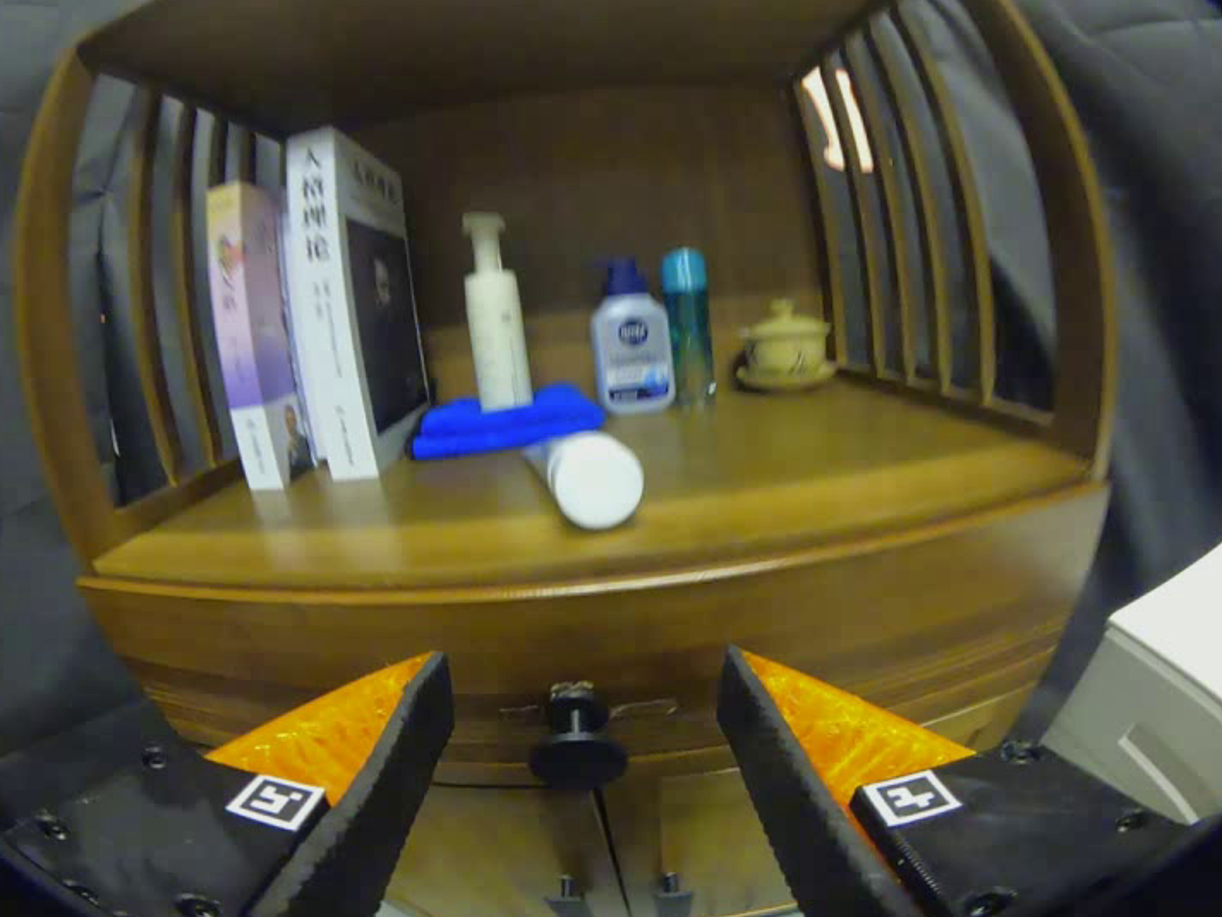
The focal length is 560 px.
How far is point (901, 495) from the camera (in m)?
0.227
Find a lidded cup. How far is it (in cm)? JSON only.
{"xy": [785, 344], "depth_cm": 43.5}
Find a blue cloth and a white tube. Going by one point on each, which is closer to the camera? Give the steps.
Blue cloth: pixel (503, 423), depth ≈ 38.4 cm
White tube: pixel (587, 474), depth ≈ 22.3 cm
Comparison: 22.3 < 38.4
Closer to the camera: white tube
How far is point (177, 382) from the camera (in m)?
0.325
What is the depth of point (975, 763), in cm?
6.5
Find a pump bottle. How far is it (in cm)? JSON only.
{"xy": [496, 316], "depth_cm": 41.8}
